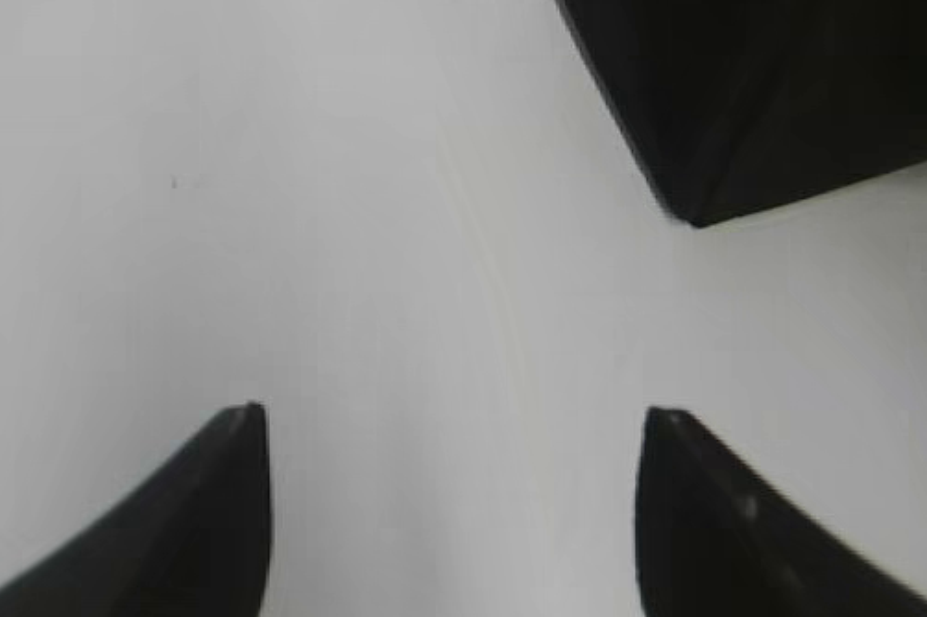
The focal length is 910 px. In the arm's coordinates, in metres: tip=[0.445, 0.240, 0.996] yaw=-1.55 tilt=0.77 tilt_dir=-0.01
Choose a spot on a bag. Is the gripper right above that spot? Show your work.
Bag: pixel (769, 4)
Where the gripper would land: (425, 564)
Gap right in the picture ≈ 0.105 m
Gap up in the picture ≈ 0.164 m
Picture right, in the arm's axes = (cos(yaw), sin(yaw)) = (cos(-1.55), sin(-1.55)) = (0.021, -1.000)
Picture up, in the arm's axes = (-sin(yaw), cos(yaw)) = (1.000, 0.021)
Move = gap right × picture right + gap up × picture up = 0.105 × (0.021, -1.000) + 0.164 × (1.000, 0.021) = (0.166, -0.102) m
Target = tip + move = (0.445, 0.240) + (0.166, -0.102) = (0.611, 0.138) m
Distance to move = √(0.166² + (-0.102)²) = 0.195 m
Lined up (within 0.02 m)? 0.195 ≥ 0.02, so no
